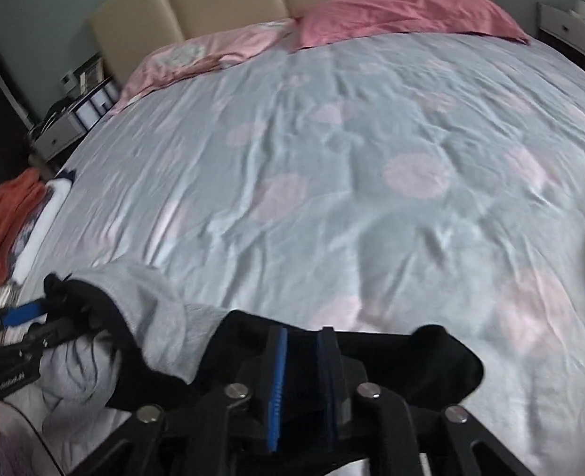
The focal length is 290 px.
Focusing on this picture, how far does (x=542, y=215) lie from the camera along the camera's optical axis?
196 mm

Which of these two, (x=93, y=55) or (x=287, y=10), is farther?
(x=93, y=55)

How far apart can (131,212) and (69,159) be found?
2.483 feet

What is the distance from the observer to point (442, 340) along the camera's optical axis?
0.459 feet

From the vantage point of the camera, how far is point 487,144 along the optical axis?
27.5 cm

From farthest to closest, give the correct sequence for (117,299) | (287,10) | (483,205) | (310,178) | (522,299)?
(287,10)
(310,178)
(483,205)
(117,299)
(522,299)

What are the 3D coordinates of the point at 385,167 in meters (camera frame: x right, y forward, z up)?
(0.098, 0.293, 0.076)

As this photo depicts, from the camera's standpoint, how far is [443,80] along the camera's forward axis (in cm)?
39.4

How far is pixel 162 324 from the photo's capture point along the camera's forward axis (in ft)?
0.646

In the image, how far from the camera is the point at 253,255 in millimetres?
268

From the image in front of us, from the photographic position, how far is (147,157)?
502 millimetres

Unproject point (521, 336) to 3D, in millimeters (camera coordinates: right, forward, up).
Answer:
(162, 149, -66)

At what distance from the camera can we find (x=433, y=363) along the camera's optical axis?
0.136 metres

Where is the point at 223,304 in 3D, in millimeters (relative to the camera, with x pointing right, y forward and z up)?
(-61, 241, -57)

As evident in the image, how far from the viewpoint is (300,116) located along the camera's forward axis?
0.413m

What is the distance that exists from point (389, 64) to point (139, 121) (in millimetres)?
655

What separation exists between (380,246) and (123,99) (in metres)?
1.140

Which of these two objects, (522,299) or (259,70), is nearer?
(522,299)

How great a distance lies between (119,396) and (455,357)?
0.277m

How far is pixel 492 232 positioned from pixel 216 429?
246mm

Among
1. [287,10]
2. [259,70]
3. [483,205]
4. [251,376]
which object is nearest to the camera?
[251,376]

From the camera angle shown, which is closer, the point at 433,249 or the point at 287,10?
the point at 433,249
